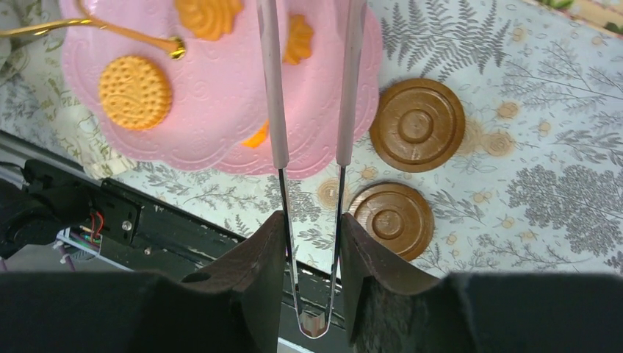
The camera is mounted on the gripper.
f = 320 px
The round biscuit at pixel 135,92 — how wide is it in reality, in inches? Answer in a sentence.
The round biscuit at pixel 135,92 has a width of 1.9 inches.

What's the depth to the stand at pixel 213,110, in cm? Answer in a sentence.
The stand at pixel 213,110 sits 20.6 centimeters from the camera.

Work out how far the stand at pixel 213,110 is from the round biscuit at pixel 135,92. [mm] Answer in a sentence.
The 3D distance between the stand at pixel 213,110 and the round biscuit at pixel 135,92 comes to 51 millimeters.

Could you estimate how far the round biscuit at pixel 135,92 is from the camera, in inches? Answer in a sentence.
Looking through the camera, the round biscuit at pixel 135,92 is about 8.0 inches away.

